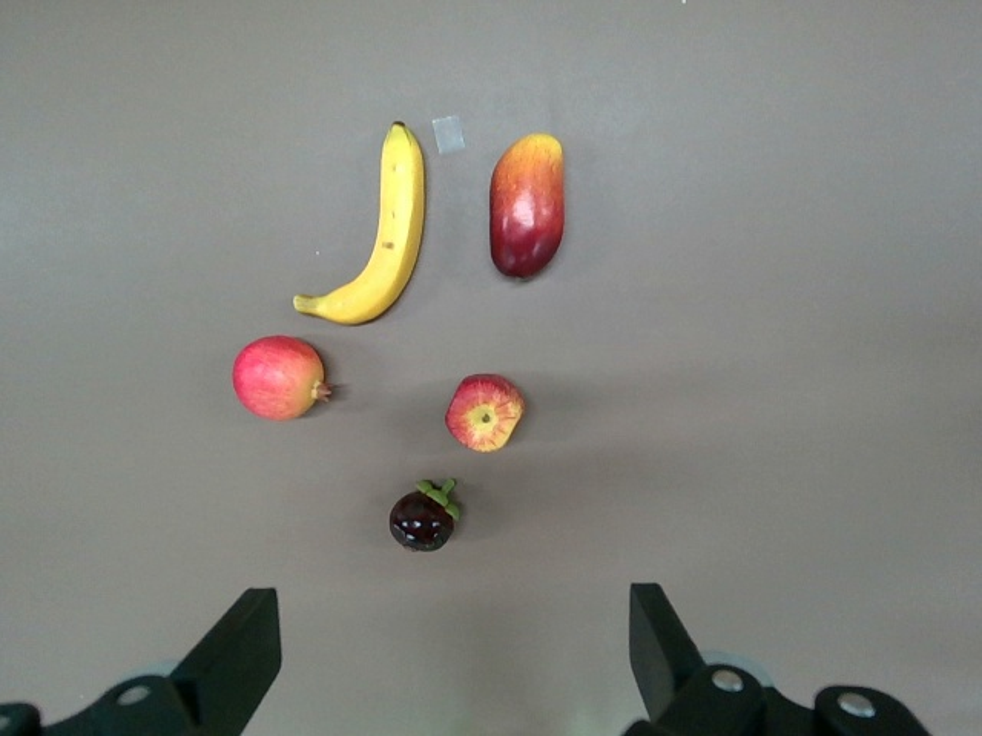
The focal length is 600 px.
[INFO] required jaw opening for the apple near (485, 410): 6.0 cm
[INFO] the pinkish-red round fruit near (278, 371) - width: 7.7 cm
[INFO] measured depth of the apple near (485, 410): 51.8 cm
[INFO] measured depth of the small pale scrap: 53.1 cm
